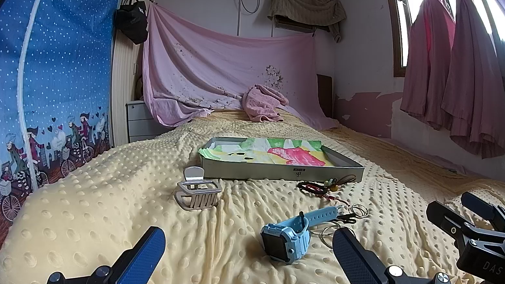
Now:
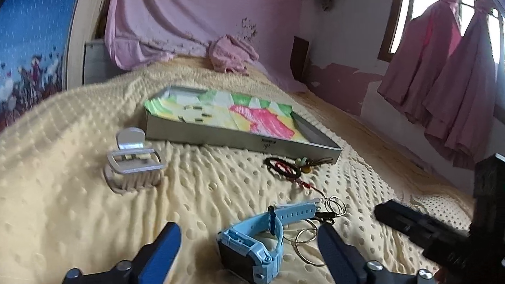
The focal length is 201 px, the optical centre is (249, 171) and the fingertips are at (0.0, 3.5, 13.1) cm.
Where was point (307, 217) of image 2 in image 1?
[331, 219]
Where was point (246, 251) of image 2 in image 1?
[279, 232]
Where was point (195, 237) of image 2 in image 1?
[245, 234]
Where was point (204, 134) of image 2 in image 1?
[248, 170]
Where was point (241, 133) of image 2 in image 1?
[277, 165]
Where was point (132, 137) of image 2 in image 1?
[195, 172]
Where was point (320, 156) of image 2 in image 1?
[344, 175]
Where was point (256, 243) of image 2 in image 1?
[286, 227]
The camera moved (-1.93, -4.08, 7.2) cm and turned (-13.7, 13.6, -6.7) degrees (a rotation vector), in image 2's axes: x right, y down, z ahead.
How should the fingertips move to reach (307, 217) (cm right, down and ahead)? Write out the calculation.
Match in image 1: (331, 219)
Lens distortion: small
Corrected for the turn = (331, 219) rotated by (13.7, -13.6, 6.7) degrees = (275, 174)
Parallax in y = 174 - 217 = -43 px
Pixels from centre = 174 - 171 = 3 px
Depth = (focal length × move down - pixels from centre × move ahead) / parallax = (201 × (-4.08) - 3 × 7.2) / (-43) = (-820.08 - 21.6) / (-43) = -841.68 / (-43) = 19.6 cm
Right of the camera ≈ 6.0 cm
Down from the camera ≈ 4.7 cm
Offset = (right, down, depth) - fingertips = (6.0, 4.7, 19.6) - (0.0, 3.5, 13.1) = (6.0, 1.2, 6.5) cm
Between the fingers? no
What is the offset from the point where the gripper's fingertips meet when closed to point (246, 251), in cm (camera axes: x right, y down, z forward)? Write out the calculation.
Match in image 1: (279, 232)
Lens distortion: small
Corrected for the turn = (279, 232) rotated by (13.7, -13.6, 6.7) degrees = (226, 182)
Parallax in y = 182 - 251 = -69 px
Pixels from centre = 182 - 171 = 11 px
Depth = (focal length × move down - pixels from centre × move ahead) / parallax = (201 × (-4.08) - 11 × 7.2) / (-69) = (-820.08 - 79.2) / (-69) = -899.28 / (-69) = 13.0 cm
Right of the camera ≈ -0.2 cm
Down from the camera ≈ 5.5 cm
Offset = (right, down, depth) - fingertips = (-0.2, 5.5, 13.0) - (0.0, 3.5, 13.1) = (-0.2, 2.0, -0.1) cm
Between the fingers? no
